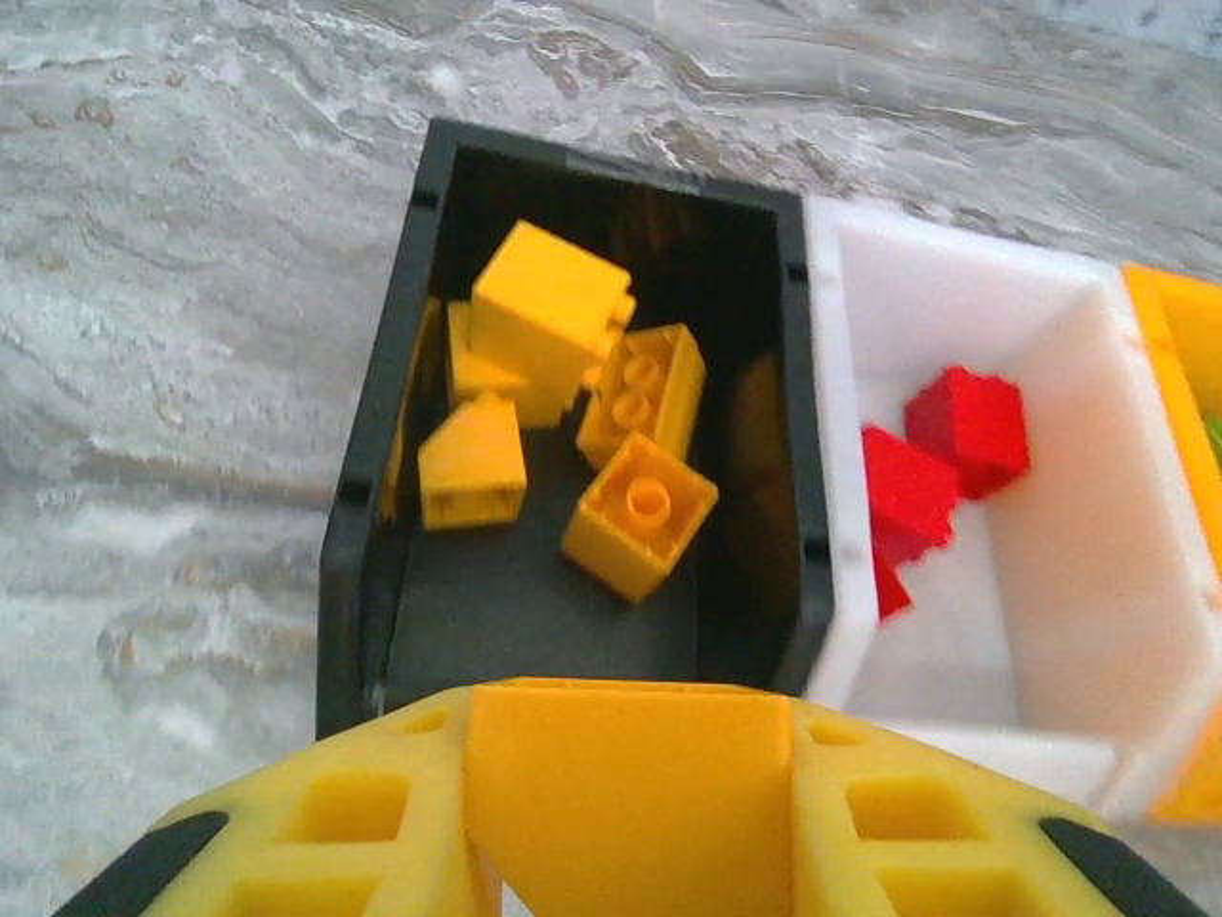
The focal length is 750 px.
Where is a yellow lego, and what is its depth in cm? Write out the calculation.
Location: (638, 516)
Opposite edges: (591, 487), (683, 551)
Size in pixels = sqrt((683 - 591)**2 + (551 - 487)**2) = 112 px
True size ~ 3.3 cm
Depth = focal length * true size / size in pixels = 750 * 3.3 / 112 = 22.1 cm
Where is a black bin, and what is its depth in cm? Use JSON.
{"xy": [426, 612], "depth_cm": 23.5}
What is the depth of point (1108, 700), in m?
0.232
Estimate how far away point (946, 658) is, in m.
0.268
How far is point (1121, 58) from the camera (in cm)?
48.1
